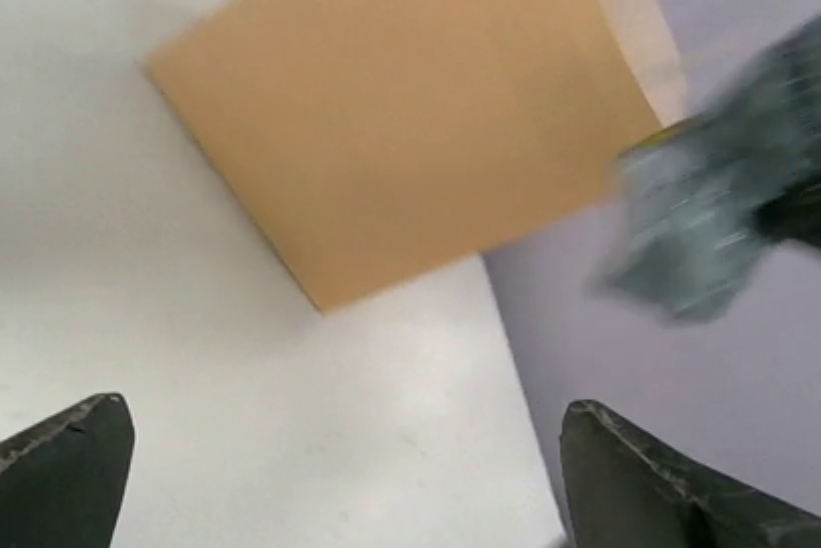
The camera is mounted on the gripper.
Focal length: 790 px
- fingers to the paper bag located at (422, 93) forward along the gripper's pointing direction: 29.5 centimetres
- the paper bag offset from gripper (L/R): 3.2 centimetres right
